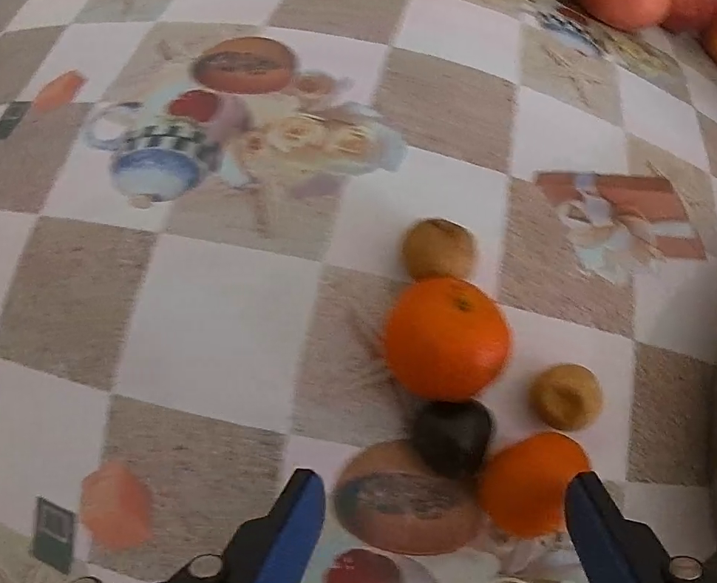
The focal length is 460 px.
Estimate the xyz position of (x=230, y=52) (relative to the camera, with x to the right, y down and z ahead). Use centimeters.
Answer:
(-6.7, -11.9, 19.9)

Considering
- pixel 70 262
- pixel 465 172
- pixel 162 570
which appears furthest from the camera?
pixel 465 172

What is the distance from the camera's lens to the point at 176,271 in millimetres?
160

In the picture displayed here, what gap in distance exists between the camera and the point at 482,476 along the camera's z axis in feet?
0.472

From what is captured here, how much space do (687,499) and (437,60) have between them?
243 mm

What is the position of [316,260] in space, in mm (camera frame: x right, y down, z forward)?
(-15, -12, 167)

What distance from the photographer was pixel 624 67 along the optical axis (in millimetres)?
232

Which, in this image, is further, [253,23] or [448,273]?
[253,23]

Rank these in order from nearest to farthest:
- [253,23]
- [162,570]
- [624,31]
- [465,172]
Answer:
[162,570] → [465,172] → [253,23] → [624,31]

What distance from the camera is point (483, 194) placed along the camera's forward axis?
0.601ft

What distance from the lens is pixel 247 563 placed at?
0.239ft

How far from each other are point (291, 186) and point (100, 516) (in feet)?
0.465

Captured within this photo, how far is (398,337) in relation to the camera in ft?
0.434

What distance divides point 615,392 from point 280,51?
21.9cm

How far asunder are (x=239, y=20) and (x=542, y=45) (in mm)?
169

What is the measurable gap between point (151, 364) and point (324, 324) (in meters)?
0.064

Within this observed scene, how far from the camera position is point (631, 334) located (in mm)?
169

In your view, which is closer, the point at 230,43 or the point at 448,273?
the point at 448,273

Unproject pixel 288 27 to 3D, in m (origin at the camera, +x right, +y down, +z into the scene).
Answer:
(-0.042, -0.137, 0.207)

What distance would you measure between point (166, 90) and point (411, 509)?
0.682 feet

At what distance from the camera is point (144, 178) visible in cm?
17.2

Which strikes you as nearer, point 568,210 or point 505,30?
point 568,210

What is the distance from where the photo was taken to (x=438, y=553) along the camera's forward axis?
5.29 inches
